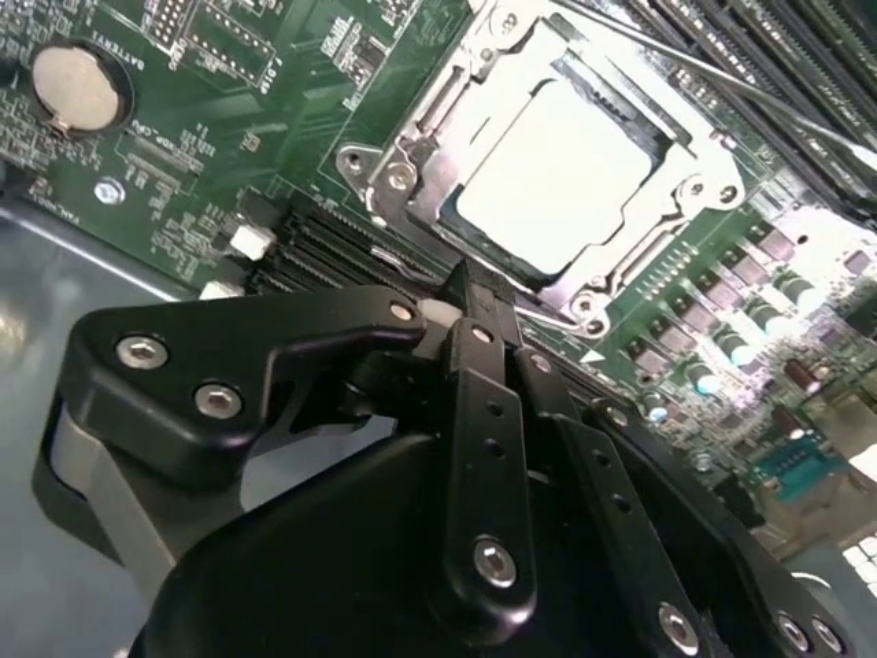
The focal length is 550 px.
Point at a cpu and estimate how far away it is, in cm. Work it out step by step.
Location: (554, 173)
Edge pixels: (506, 250), (609, 118)
Size in the image = √((609 − 506)² + (250 − 118)²) = 167 px
Physical size ≈ 4.5 cm
Distance = focal length × physical size ÷ size in the image = 550 × 4.5 ÷ 167 = 14.8 cm
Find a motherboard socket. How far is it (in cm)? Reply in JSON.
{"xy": [411, 151], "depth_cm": 14.7}
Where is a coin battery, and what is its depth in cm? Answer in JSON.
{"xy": [76, 84], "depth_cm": 13.5}
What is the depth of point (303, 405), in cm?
10.4
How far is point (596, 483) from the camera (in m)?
0.088
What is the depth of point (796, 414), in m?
0.208
